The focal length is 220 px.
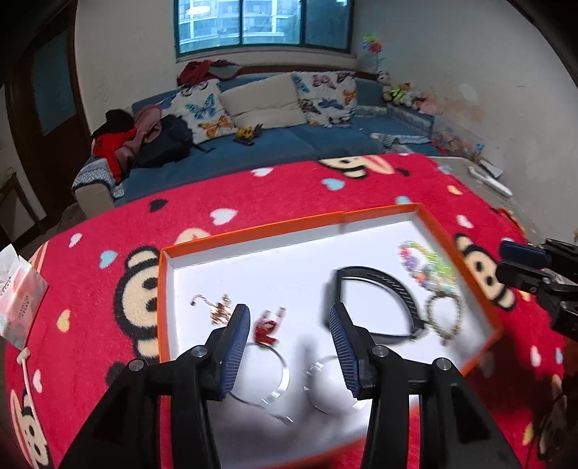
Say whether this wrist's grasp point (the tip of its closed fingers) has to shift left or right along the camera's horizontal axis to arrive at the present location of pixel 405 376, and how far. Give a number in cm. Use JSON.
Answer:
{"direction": "right", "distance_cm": 3.9}

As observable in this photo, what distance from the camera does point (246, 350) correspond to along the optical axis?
15.7 cm

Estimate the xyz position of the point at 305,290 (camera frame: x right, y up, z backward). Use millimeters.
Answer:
(14, -35, -193)

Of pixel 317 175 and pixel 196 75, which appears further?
pixel 196 75

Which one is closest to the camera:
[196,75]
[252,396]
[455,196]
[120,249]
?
[252,396]

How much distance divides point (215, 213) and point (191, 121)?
4.289 feet

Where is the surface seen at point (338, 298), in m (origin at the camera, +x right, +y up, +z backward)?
(0.037, -0.037, -0.165)

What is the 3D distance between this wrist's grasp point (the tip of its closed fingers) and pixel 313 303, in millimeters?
60

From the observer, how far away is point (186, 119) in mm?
1140

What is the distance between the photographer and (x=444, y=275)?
21.0 centimetres

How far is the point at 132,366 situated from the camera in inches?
2.38

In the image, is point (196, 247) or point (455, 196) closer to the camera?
point (196, 247)

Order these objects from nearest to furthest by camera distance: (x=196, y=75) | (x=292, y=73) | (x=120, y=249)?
(x=120, y=249)
(x=196, y=75)
(x=292, y=73)

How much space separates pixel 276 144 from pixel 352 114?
3.066 ft

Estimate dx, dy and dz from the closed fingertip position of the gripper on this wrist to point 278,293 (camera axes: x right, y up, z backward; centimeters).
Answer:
(-1.0, -0.3, -5.9)

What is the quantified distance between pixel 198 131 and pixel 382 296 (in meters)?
1.409

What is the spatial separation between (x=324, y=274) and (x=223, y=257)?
97 mm

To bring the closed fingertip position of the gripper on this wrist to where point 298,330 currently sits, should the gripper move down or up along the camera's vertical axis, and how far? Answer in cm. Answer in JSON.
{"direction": "down", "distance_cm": 2.9}

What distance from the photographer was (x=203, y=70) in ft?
3.720

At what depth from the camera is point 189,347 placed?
0.152 metres

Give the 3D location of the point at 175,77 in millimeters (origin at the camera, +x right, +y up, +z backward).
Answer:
(-875, 1321, -1133)

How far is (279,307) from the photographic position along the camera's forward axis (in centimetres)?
18.2

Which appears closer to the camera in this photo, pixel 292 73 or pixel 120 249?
pixel 120 249

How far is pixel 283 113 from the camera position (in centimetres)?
138.0

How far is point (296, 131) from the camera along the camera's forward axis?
1.331m

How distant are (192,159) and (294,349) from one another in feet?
3.862

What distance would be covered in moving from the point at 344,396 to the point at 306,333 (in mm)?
60
